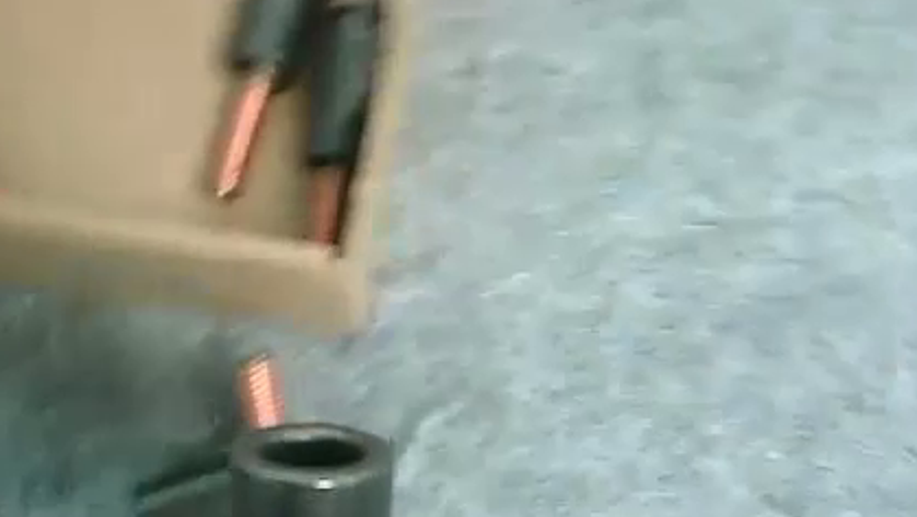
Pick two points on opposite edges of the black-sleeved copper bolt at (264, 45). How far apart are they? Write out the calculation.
True span ≈ 1.6 cm
Endpoints: (234, 35), (300, 58)
Span in the image = sqrt((300 - 234)^2 + (58 - 35)^2) = 70 px
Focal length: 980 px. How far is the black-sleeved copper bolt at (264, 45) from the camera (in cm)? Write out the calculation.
Distance from the camera = focal length * true span / span in the image = 980 * 1.6 / 70 = 22.4 cm
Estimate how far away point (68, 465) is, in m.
0.235
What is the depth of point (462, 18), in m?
0.245
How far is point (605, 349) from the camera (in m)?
0.225
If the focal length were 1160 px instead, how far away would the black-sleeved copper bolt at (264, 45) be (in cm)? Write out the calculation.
Distance from the camera = focal length * true span / span in the image = 1160 * 1.6 / 70 = 26.5 cm
